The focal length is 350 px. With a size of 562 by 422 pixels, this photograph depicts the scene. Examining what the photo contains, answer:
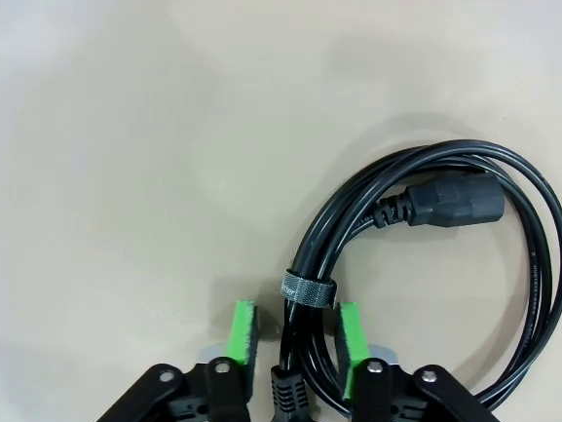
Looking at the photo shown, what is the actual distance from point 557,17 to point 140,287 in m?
0.29

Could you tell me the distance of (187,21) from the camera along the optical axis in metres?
0.15

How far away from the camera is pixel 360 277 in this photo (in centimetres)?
15.8

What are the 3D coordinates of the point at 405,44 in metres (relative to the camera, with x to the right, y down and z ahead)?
(0.059, -0.081, 0.150)

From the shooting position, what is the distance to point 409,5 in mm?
149

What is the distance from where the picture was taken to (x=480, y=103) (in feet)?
0.50

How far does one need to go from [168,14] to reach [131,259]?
119 mm

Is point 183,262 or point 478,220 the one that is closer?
point 478,220

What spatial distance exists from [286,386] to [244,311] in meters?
0.04

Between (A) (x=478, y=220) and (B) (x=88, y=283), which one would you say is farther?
(B) (x=88, y=283)

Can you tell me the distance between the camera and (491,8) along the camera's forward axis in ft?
0.49

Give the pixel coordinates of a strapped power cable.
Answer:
(535,247)

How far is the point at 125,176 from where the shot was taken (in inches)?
5.99

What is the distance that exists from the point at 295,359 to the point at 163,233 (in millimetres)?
81

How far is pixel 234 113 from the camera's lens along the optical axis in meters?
0.15

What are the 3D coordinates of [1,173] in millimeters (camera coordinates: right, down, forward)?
(-154, -22, 150)

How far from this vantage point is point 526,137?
155mm
